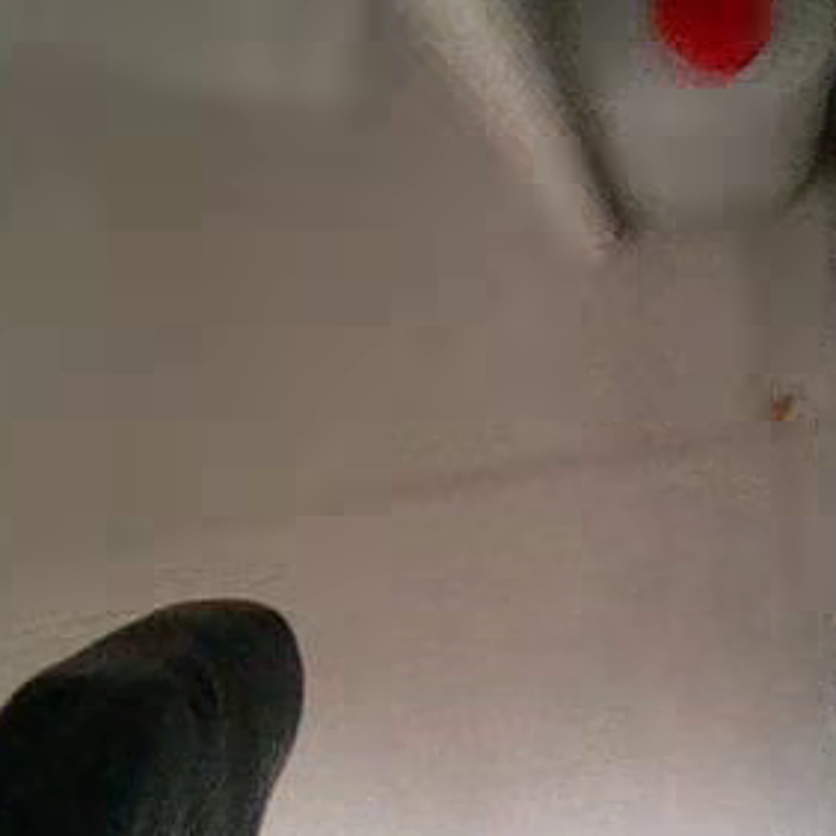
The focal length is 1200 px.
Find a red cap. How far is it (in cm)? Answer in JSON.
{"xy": [707, 16], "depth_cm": 38.4}
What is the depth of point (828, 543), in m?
0.609
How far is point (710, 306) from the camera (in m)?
0.606
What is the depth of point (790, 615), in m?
0.612
